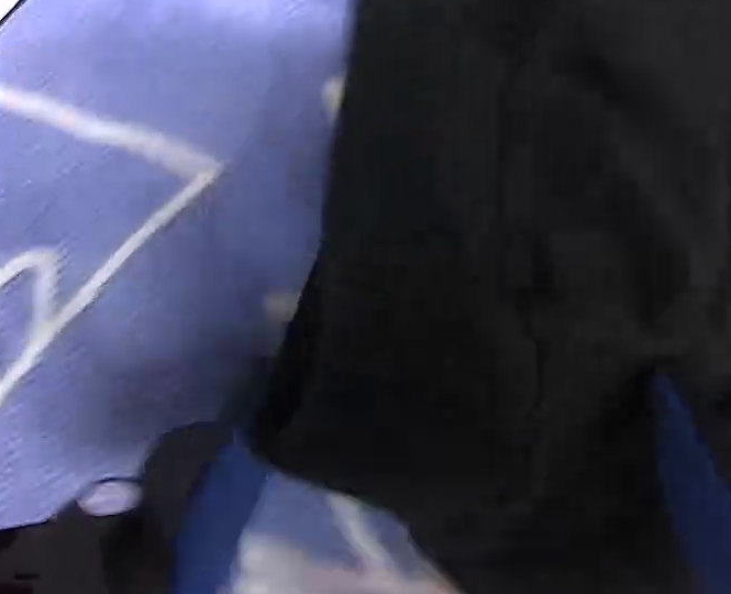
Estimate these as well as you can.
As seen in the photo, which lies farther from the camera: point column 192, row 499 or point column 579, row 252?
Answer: Point column 579, row 252, it's more distant.
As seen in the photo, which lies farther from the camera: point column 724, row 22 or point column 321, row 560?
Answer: Point column 724, row 22, it's more distant.
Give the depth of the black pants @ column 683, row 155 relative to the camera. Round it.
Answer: Estimated at 14 centimeters.
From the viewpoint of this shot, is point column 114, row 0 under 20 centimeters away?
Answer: yes
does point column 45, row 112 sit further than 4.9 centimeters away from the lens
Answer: yes
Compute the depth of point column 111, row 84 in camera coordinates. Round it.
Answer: That's 13 centimeters.
